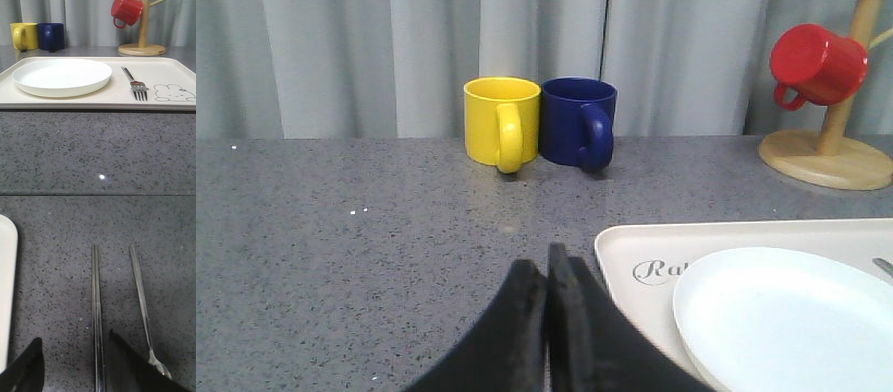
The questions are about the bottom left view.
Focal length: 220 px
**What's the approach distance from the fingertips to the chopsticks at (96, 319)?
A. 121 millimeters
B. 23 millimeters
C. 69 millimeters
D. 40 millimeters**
A

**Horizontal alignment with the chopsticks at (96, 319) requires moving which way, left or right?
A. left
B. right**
B

